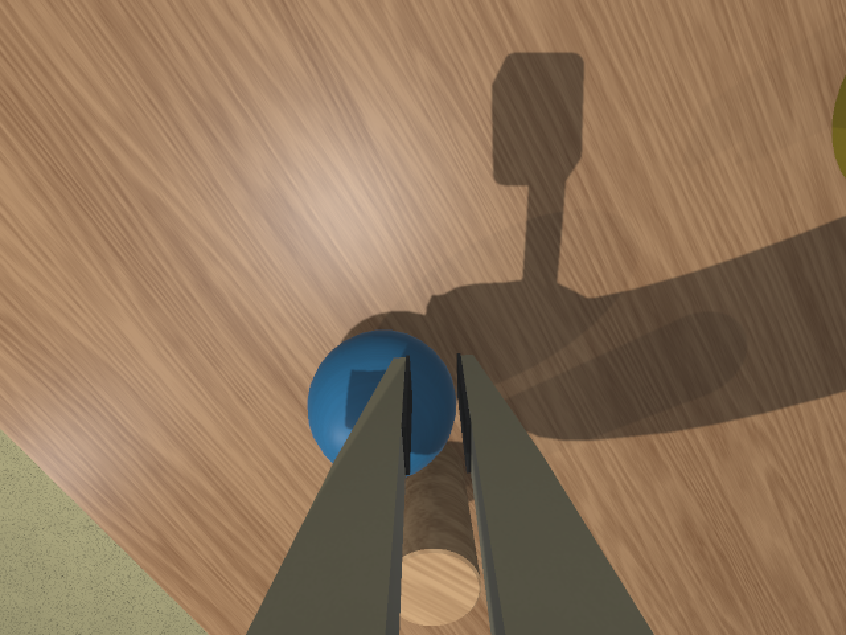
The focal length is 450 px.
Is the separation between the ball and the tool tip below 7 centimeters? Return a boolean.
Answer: true
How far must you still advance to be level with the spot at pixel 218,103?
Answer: To be level with the spot at pixel 218,103, the gripper must still advance 8.8 centimeters.
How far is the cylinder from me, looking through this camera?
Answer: The cylinder appears at a camera distance of 17.5 centimeters.
